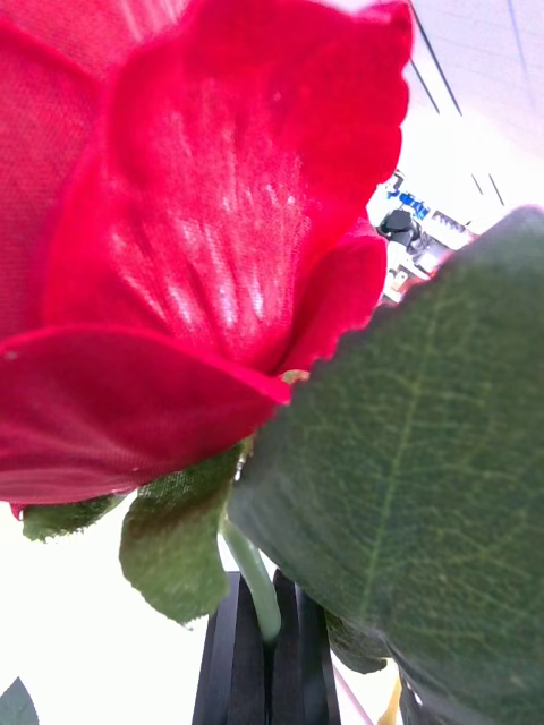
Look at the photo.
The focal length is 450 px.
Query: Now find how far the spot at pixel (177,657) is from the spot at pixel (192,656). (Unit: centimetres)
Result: Looks like 1.8 centimetres.
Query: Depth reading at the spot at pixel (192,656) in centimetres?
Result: The camera is 44.7 centimetres from the spot at pixel (192,656).
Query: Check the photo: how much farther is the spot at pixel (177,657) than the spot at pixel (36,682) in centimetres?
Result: Looks like 8.7 centimetres.
